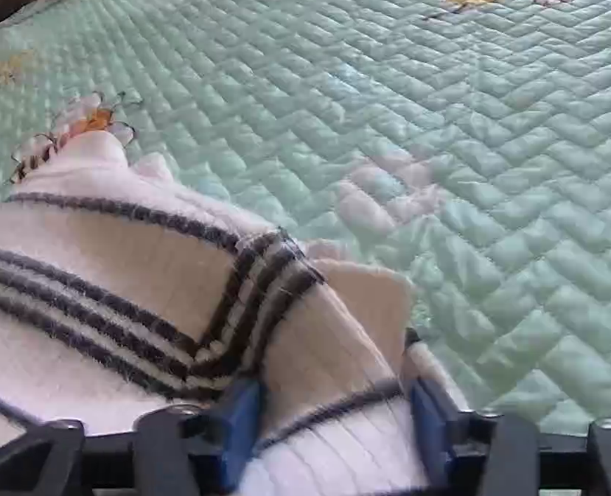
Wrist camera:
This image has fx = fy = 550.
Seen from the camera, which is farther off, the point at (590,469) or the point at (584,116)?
the point at (584,116)
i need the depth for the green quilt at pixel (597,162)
around 22.0 centimetres
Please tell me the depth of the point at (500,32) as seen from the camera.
around 33.8 centimetres
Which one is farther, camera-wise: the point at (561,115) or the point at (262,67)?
the point at (262,67)
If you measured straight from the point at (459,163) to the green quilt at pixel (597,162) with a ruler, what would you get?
around 6.5 centimetres
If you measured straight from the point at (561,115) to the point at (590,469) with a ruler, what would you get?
around 22.2 centimetres
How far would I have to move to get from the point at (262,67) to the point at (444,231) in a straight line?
around 24.6 centimetres
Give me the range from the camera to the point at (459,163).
around 24.8 centimetres
